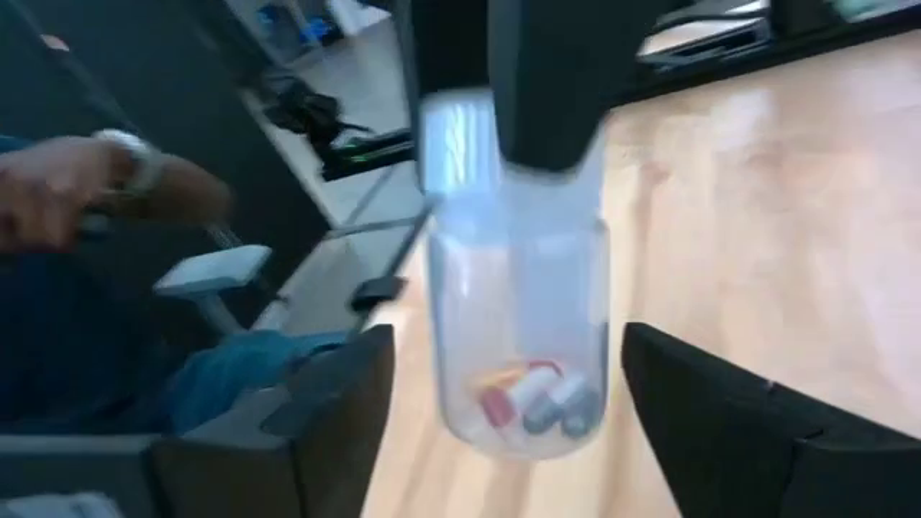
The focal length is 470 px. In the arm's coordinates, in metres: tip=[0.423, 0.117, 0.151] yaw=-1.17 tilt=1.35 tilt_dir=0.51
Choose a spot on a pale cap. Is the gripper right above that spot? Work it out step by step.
Pale cap: pixel (458, 130)
Spot straight below the gripper: (507, 340)
Gap right in the image ≈ 0.011 m, ignoring height (the point only appears left of the landing spot because of the viewpoint)
Gap up in the image ≈ 0.006 m
Image right, in the arm's axes = (cos(yaw), sin(yaw)) = (cos(-1.17), sin(-1.17)) = (0.390, -0.921)
Image up, in the arm's axes = (-sin(yaw), cos(yaw)) = (0.921, 0.390)
Move = gap right × image right + gap up × image up = 0.011 × (0.390, -0.921) + 0.006 × (0.921, 0.390) = (0.010, -0.008) m
Target = tip + move = (0.423, 0.117) + (0.010, -0.008) = (0.433, 0.109) m
Length of the move = √(0.010² + (-0.008)²) = 0.013 m
Lined up (within 0.02 m)? 0.013 < 0.02, so yes
